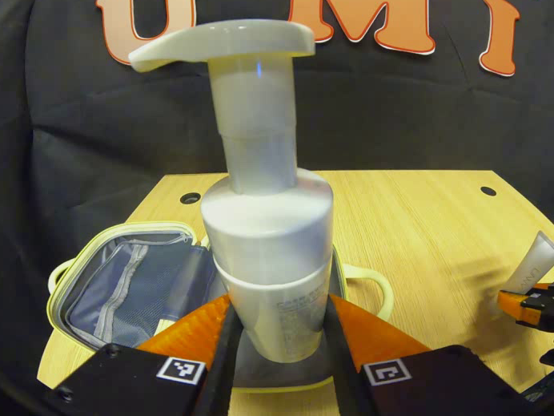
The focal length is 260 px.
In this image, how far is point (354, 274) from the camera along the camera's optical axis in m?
0.380

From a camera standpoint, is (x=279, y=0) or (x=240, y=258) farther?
(x=279, y=0)

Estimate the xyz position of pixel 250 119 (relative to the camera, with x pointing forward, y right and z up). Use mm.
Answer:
(69, -8, 28)

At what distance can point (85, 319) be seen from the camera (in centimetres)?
29.2

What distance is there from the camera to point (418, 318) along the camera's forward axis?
0.337 metres

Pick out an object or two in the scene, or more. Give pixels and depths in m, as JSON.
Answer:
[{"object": "square black-and-white coded marker", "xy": [181, 371], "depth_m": 0.066}, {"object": "pump bottle", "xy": [268, 252], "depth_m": 0.079}]

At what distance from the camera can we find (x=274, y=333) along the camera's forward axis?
11.6 centimetres

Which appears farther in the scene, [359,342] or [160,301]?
[160,301]

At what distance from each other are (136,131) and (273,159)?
721 mm

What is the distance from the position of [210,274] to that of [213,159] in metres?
0.427

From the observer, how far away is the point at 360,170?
0.709 m

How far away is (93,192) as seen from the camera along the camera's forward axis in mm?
720

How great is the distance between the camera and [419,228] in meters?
0.519

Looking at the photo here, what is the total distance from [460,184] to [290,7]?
72.1 centimetres

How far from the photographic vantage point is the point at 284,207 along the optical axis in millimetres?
81

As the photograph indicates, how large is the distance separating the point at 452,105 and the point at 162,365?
761 millimetres

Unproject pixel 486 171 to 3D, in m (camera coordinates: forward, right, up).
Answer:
(0.692, 0.760, 0.134)

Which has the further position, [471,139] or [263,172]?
[471,139]
